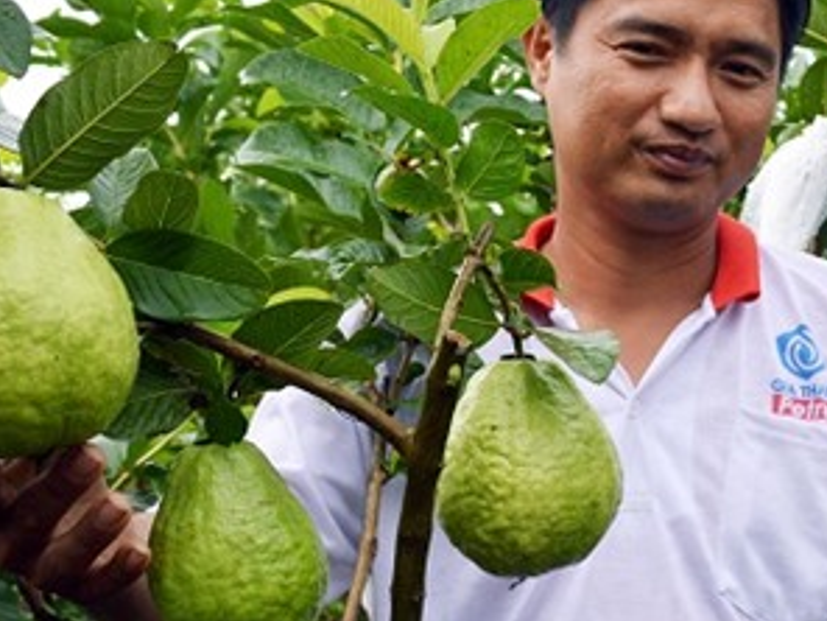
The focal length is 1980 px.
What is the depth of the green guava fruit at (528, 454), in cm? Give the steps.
Endpoints: (519, 354), (519, 580)
Real span ~ 10.9 cm
Span in the image = 580 - 354 = 226 px
Depth = focal length * real span / span in the image = 1980 * 10.9 / 226 = 95.5 cm
